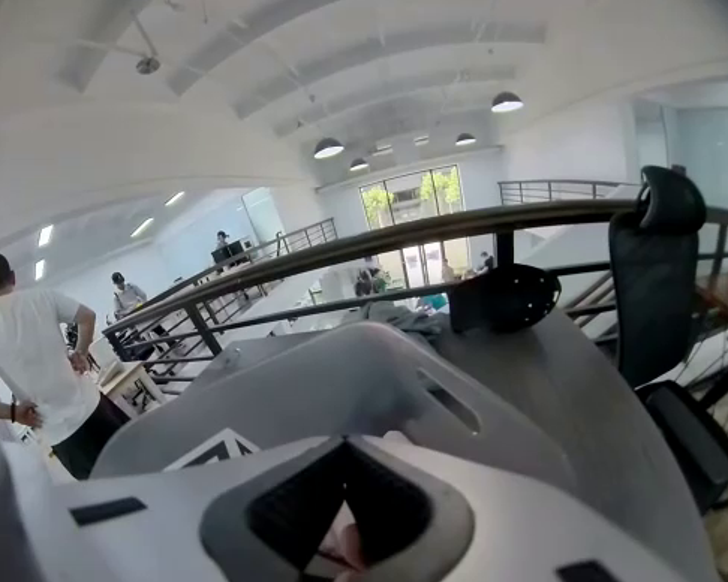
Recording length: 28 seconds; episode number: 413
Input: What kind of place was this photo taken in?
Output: It was taken indoors, on an upper level of a large, open, office-like space.
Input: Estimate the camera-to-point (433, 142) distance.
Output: 214.4 in
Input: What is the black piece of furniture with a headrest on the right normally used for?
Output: It is a chair, normally used for sitting at a desk.
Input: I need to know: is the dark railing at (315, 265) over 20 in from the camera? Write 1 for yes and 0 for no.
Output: 1
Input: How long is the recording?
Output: The recording is 28 seconds long.
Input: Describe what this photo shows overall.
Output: A wide-angle view from a gripper looks out over a bright, white, open interior with a curved ceiling and hanging lamps. Dark railings run across the scene, with a grey surface and a black office chair close by. Several people are around the space, and a tall window shows greenery outside.
